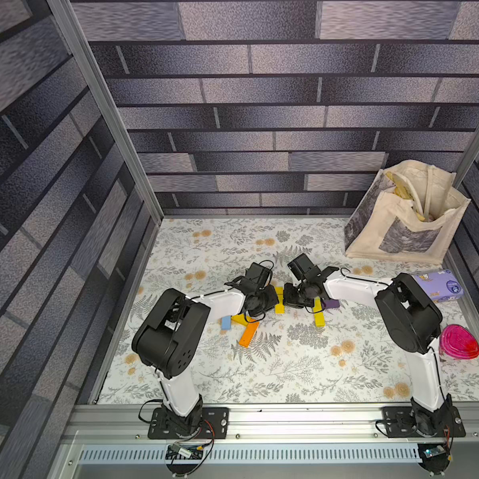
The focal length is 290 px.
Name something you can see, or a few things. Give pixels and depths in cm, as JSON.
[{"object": "aluminium front rail", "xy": [338, 424], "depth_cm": 76.9}, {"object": "pink plastic bowl", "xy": [456, 340], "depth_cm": 79.8}, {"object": "cream canvas tote bag", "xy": [404, 214], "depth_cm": 88.6}]
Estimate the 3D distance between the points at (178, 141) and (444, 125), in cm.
90.7
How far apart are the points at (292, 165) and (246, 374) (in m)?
0.734
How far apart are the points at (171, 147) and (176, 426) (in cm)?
85.6
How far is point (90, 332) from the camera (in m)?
0.837
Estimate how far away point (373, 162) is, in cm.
108.6
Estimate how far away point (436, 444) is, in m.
0.751
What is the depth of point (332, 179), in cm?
113.5
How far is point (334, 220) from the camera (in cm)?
123.0
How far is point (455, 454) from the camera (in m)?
0.720
